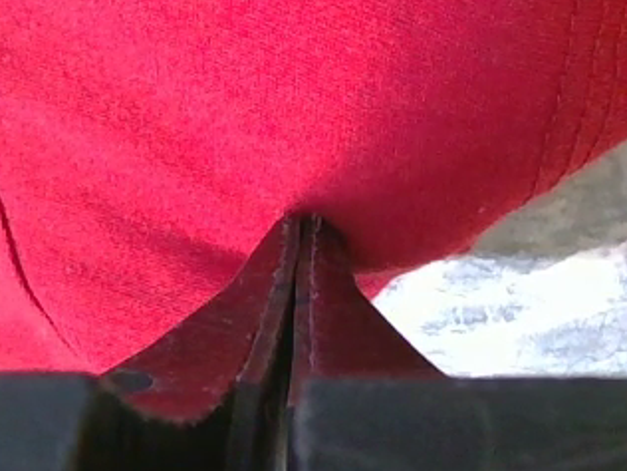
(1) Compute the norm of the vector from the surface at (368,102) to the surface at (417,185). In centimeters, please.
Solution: about 1.9 centimeters
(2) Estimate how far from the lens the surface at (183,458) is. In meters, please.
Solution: about 0.047 meters
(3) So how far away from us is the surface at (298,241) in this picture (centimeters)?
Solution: about 13.4 centimeters
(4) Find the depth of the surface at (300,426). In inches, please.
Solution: about 1.3 inches
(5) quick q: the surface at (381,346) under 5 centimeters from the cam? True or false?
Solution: false
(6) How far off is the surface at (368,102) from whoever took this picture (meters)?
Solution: about 0.133 meters
